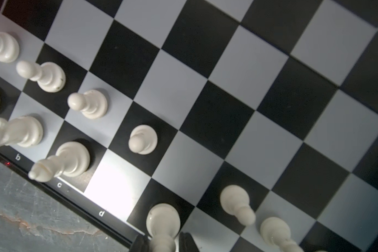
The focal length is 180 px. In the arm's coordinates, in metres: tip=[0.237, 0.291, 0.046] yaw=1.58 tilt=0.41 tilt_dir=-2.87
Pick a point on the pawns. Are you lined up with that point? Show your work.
Pawns: pixel (238, 202)
Going straight down, the gripper lands at: (160, 243)
Offset right in the picture: about 0.041 m
Offset up in the picture: about 0.018 m
Picture right, in the arm's axes = (cos(yaw), sin(yaw)) = (cos(1.58), sin(1.58)) = (-0.009, 1.000)
Picture up, in the arm's axes = (-sin(yaw), cos(yaw)) = (-1.000, -0.009)
Move = offset right * picture right + offset up * picture up = 0.041 * (-0.009, 1.000) + 0.018 * (-1.000, -0.009) = (-0.018, 0.041) m
Goal = tip + move = (0.237, 0.291) + (-0.018, 0.041) = (0.219, 0.332) m
Distance to move = sqrt((-0.018)^2 + 0.041^2) = 0.045 m
Lined up (within 0.02 m)? 0.045 >= 0.02, so no
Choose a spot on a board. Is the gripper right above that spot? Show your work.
Board: pixel (247, 94)
Going straight down, the gripper lands at: (160, 243)
Offset right in the picture: about 0.048 m
Offset up in the picture: about 0.073 m
Picture right, in the arm's axes = (cos(yaw), sin(yaw)) = (cos(1.58), sin(1.58)) = (-0.009, 1.000)
Picture up, in the arm's axes = (-sin(yaw), cos(yaw)) = (-1.000, -0.009)
Move = offset right * picture right + offset up * picture up = 0.048 * (-0.009, 1.000) + 0.073 * (-1.000, -0.009) = (-0.073, 0.047) m
Goal = tip + move = (0.237, 0.291) + (-0.073, 0.047) = (0.164, 0.338) m
Distance to move = sqrt((-0.073)^2 + 0.047^2) = 0.087 m
Lined up (within 0.02 m)? 0.087 >= 0.02, so no
